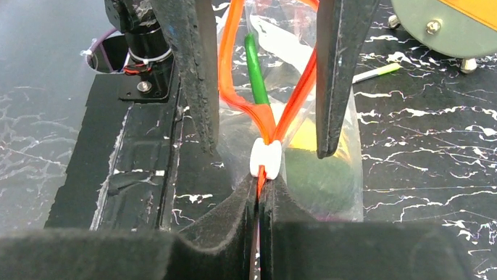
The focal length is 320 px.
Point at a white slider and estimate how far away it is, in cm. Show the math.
Position in the image: (266, 154)
Edge pixels: (251, 156), (280, 161)
Apparent size = sqrt((280 - 251)**2 + (161 - 156)**2) = 29 px
Real size ~ 1.2 cm
Distance = focal length * real size / apparent size = 320 * 1.2 / 29 = 13.2 cm
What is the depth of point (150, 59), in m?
0.466
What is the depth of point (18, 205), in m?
0.347
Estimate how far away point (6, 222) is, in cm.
33.6
